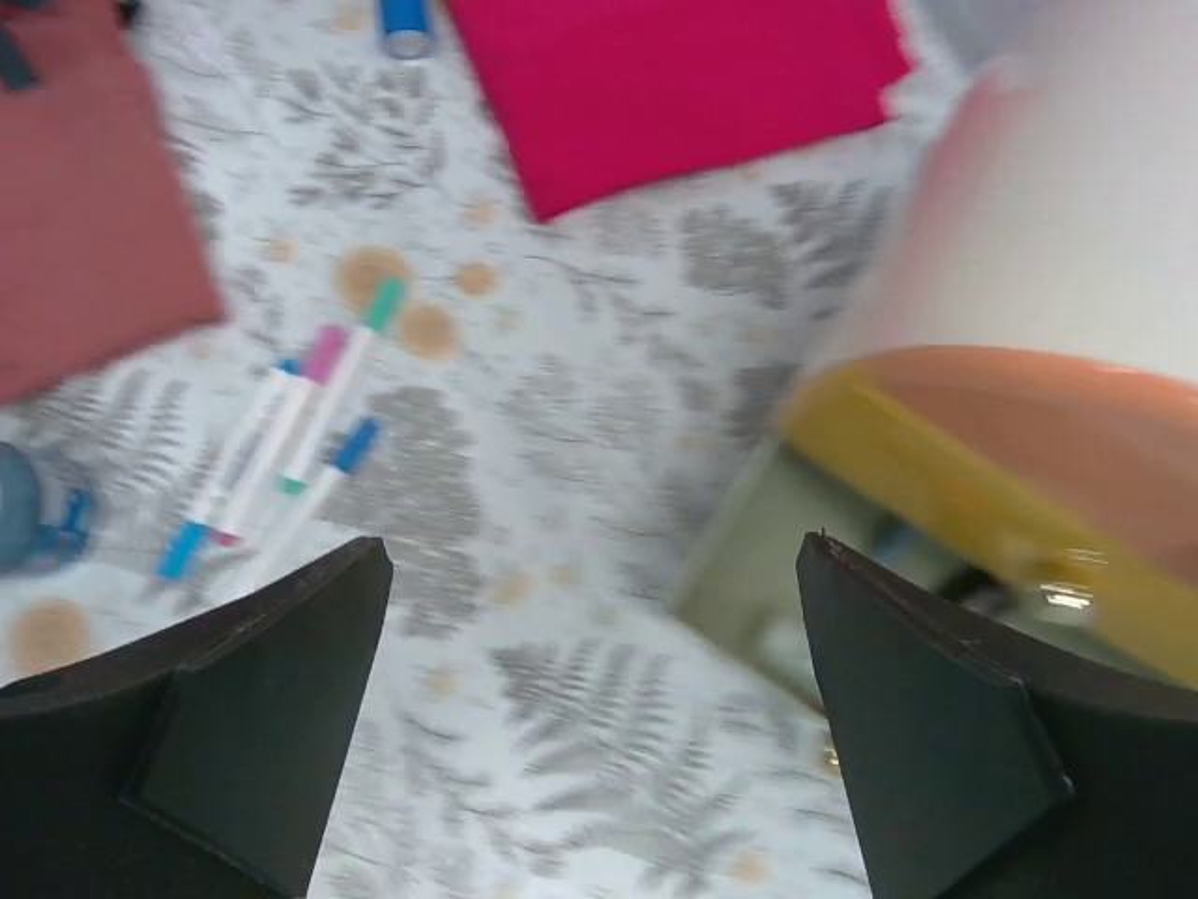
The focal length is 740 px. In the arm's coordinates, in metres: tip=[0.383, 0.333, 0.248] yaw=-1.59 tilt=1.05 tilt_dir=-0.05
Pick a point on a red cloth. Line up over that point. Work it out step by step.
Red cloth: pixel (613, 94)
Where the gripper would land: (572, 572)
Offset right in the picture ≈ 0.020 m
Offset up in the picture ≈ 0.258 m
Picture right, in the arm's axes = (cos(yaw), sin(yaw)) = (cos(-1.59), sin(-1.59)) = (-0.019, -1.000)
Picture up, in the arm's axes = (-sin(yaw), cos(yaw)) = (1.000, -0.019)
Move = offset right * picture right + offset up * picture up = 0.020 * (-0.019, -1.000) + 0.258 * (1.000, -0.019) = (0.258, -0.025) m
Goal = tip + move = (0.383, 0.333) + (0.258, -0.025) = (0.641, 0.308) m
Distance to move = sqrt(0.258^2 + (-0.025)^2) = 0.259 m
Lined up before the move (within 0.02 m)? 0.259 >= 0.02, so no
